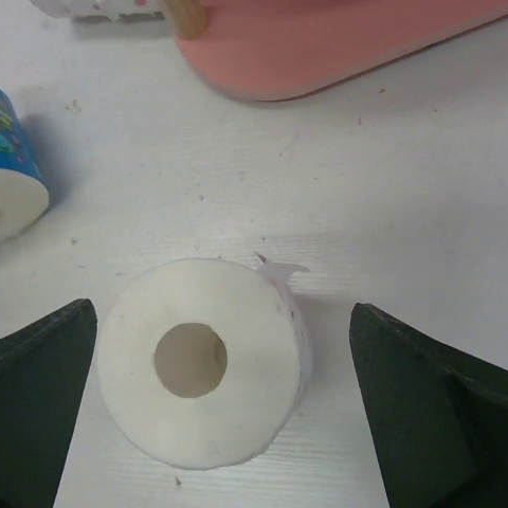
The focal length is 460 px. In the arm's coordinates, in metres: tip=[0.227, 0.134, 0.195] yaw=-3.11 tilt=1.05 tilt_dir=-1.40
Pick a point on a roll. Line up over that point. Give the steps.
Roll: at (204, 351)
Spot straight below the gripper: (264, 315)
Gap right in the picture: about -0.033 m
Gap up in the picture: about -0.018 m
Picture right, in the arm's axes = (cos(yaw), sin(yaw)) = (cos(-3.11), sin(-3.11)) = (-1.000, -0.032)
Picture up, in the arm's axes = (-sin(yaw), cos(yaw)) = (0.032, -1.000)
Move = gap right * picture right + gap up * picture up = -0.033 * (-1.000, -0.032) + (-0.018) * (0.032, -1.000) = (0.032, 0.019) m
Target = tip + move = (0.227, 0.134) + (0.032, 0.019) = (0.259, 0.153) m
Distance to move = sqrt(0.032^2 + 0.019^2) = 0.037 m
Lined up to begin with (within 0.02 m)? 0.037 >= 0.02, so no
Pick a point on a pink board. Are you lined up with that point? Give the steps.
Pink board: at (278, 48)
Spot straight below the gripper: (264, 315)
Gap right in the picture: about -0.001 m
Gap up in the picture: about 0.204 m
Picture right, in the arm's axes = (cos(yaw), sin(yaw)) = (cos(-3.11), sin(-3.11)) = (-1.000, -0.032)
Picture up, in the arm's axes = (-sin(yaw), cos(yaw)) = (0.032, -1.000)
Move = gap right * picture right + gap up * picture up = -0.001 * (-1.000, -0.032) + 0.204 * (0.032, -1.000) = (0.008, -0.204) m
Target = tip + move = (0.227, 0.134) + (0.008, -0.204) = (0.235, -0.070) m
Distance to move = sqrt(0.008^2 + (-0.204)^2) = 0.204 m
Lined up (within 0.02 m)? 0.204 >= 0.02, so no
